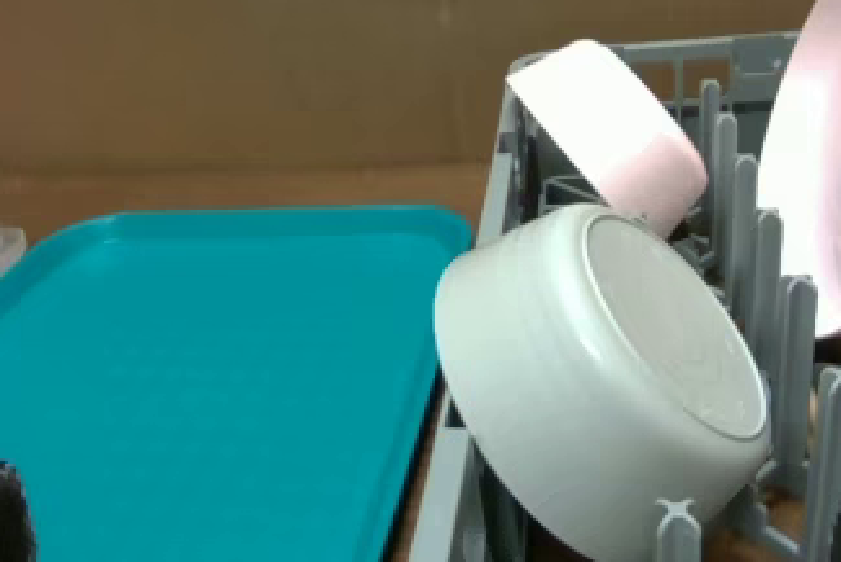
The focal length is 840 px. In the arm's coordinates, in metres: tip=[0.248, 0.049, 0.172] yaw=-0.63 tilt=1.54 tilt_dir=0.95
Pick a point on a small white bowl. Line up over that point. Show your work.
Small white bowl: pixel (604, 382)
Where the gripper would land: below the picture
Offset right in the picture ≈ 0.036 m
Offset up in the picture ≈ 0.110 m
Picture right, in the arm's axes = (cos(yaw), sin(yaw)) = (cos(-0.63), sin(-0.63)) = (0.808, -0.589)
Picture up, in the arm's axes = (-sin(yaw), cos(yaw)) = (0.589, 0.808)
Move = offset right × picture right + offset up × picture up = 0.036 × (0.808, -0.589) + 0.110 × (0.589, 0.808) = (0.094, 0.068) m
Goal = tip + move = (0.248, 0.049) + (0.094, 0.068) = (0.342, 0.117) m
Distance to move = √(0.094² + 0.068²) = 0.116 m
Already lined up (within 0.02 m)? 0.116 ≥ 0.02, so no
